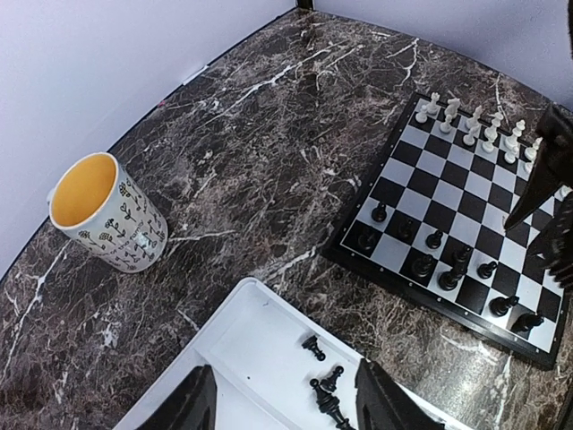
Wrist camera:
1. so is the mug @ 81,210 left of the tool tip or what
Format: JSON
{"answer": true}
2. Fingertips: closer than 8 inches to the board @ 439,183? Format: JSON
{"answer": false}
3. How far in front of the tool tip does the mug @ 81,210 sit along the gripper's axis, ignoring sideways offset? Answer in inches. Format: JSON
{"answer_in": 7.8}
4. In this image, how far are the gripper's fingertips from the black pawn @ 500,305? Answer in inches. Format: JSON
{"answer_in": 9.7}
